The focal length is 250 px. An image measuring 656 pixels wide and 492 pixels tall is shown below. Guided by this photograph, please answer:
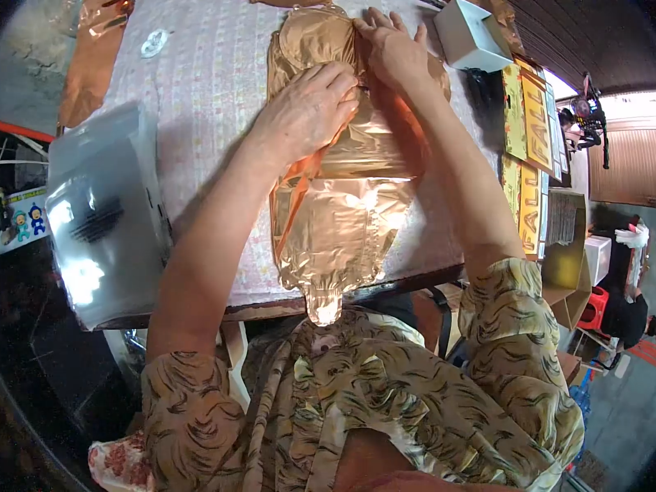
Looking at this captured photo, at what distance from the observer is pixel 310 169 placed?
0.286 metres

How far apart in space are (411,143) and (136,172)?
37.2 cm

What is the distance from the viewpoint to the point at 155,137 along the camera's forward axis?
243mm

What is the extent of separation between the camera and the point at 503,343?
0.195 metres

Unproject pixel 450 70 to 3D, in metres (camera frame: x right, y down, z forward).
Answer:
(0.202, -0.285, 0.302)

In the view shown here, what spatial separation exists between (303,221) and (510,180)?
352mm

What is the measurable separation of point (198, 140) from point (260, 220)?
133 mm

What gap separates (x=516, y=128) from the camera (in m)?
0.290

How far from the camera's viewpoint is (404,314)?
498mm

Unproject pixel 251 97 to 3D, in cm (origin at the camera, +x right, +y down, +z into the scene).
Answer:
(-9.6, -18.7, 26.9)

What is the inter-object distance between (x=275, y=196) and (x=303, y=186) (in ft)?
0.116

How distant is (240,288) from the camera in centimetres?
29.0

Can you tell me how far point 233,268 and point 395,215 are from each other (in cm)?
20.9

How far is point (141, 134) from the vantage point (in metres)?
0.238

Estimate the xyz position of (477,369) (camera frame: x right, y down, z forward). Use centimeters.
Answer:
(16.0, 13.2, 21.2)

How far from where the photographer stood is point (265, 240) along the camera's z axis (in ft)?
0.970

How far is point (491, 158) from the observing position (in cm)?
33.5

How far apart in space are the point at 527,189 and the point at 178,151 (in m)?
0.554
